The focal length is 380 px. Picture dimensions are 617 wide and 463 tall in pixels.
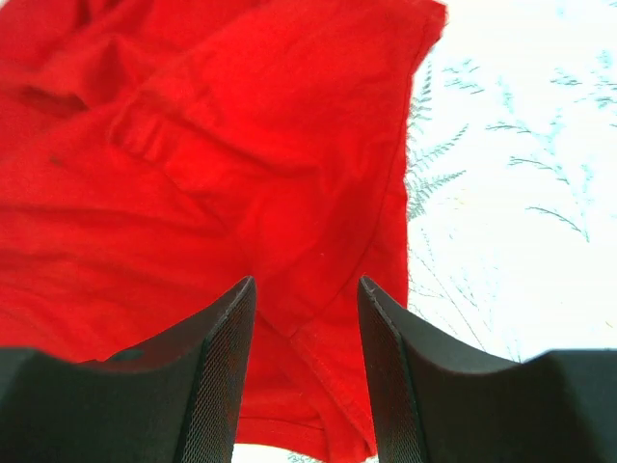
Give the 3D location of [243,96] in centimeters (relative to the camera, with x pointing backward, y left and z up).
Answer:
(-20.5, 3.6, 7.5)

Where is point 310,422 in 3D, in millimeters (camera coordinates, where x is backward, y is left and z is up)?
(-254, -1, -126)

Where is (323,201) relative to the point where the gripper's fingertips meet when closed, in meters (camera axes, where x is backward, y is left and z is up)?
(-0.072, -0.010, 0.039)

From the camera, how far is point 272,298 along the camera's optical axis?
0.751ft

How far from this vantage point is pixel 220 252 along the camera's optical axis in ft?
0.77

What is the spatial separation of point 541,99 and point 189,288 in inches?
9.57

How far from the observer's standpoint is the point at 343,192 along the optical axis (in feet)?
0.73

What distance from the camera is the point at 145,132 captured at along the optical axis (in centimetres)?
20.3

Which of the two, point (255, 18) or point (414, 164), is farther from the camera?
point (414, 164)

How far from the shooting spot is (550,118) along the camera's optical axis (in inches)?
8.62

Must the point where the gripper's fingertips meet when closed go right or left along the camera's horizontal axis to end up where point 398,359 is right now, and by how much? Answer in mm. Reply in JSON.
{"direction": "right", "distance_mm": 20}

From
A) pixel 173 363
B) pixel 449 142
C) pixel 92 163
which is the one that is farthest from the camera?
pixel 449 142

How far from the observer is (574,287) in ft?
0.75

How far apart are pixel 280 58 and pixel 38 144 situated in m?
0.14

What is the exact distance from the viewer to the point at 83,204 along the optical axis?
21.1 cm

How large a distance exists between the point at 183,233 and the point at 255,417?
5.24 inches

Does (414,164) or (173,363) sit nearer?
(173,363)

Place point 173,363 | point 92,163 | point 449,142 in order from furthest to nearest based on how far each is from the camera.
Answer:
point 449,142, point 92,163, point 173,363

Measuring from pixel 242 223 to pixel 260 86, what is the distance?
0.258ft

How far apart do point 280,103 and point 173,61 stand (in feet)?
0.20

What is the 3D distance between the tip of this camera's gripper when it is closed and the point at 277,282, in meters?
0.08

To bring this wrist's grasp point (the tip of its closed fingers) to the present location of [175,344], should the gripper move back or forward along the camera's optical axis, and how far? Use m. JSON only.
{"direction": "back", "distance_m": 0.068}

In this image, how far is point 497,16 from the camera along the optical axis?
21.7 cm

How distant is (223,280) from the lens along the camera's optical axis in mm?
239

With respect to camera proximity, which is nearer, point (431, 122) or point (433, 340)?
point (433, 340)

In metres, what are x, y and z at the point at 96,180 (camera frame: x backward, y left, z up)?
(-0.208, 0.118, 0.030)

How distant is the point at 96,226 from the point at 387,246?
0.566 feet
